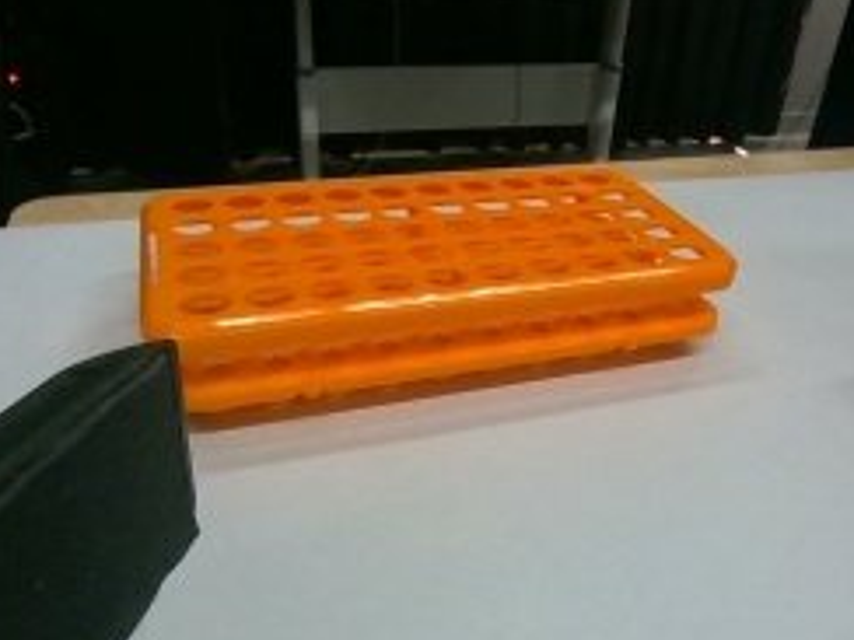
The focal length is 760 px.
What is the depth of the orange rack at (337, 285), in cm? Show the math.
Physical size ≈ 24.3 cm
Edges: (140, 307), (717, 243)
Size in pixels = sqrt((717 - 140)^2 + (307 - 243)^2) = 581 px
Depth = focal length * physical size / size in pixels = 760 * 24.3 / 581 = 31.8 cm
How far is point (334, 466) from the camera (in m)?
0.272
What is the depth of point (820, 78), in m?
2.701
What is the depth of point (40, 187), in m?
1.695
